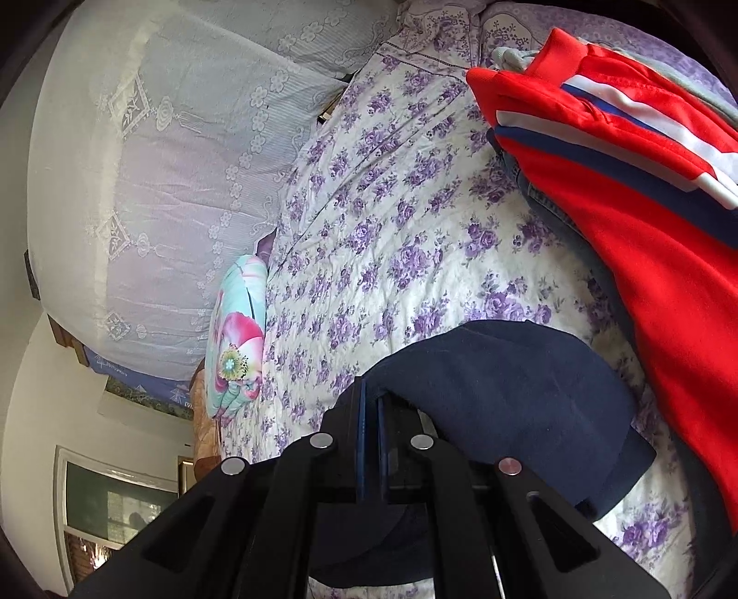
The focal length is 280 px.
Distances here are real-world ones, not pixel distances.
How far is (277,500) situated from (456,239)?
0.310 metres

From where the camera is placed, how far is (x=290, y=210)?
0.662 metres

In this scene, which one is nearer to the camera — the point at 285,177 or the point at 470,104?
the point at 470,104

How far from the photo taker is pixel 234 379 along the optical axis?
0.615 metres

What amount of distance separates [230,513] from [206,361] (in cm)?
100.0

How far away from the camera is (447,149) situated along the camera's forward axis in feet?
1.186

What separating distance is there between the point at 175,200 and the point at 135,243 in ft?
0.718

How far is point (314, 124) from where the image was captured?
1.740 ft

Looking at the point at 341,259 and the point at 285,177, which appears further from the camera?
the point at 285,177

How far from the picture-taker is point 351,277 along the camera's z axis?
46.3 centimetres

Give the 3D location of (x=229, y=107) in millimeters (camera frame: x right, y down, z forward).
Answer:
(-310, -454, 441)

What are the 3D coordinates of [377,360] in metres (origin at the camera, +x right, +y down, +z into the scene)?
(0.007, 0.056, 0.351)

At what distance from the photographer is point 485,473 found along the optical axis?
66 mm

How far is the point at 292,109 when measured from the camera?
0.481 metres

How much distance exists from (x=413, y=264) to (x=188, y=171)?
0.649 m

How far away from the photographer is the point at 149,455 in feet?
4.077

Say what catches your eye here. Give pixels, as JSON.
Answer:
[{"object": "pants", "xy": [506, 396]}]
